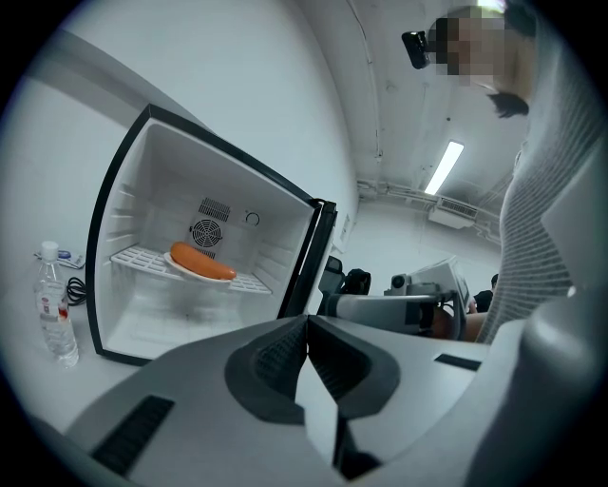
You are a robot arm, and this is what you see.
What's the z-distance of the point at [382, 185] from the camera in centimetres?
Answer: 292
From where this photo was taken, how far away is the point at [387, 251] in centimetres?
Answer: 296
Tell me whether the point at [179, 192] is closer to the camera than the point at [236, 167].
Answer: no
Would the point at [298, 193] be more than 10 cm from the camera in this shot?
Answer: yes
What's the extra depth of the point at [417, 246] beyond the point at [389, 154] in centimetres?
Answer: 65
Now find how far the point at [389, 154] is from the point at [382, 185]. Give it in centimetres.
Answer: 94
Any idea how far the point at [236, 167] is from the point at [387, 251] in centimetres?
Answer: 339
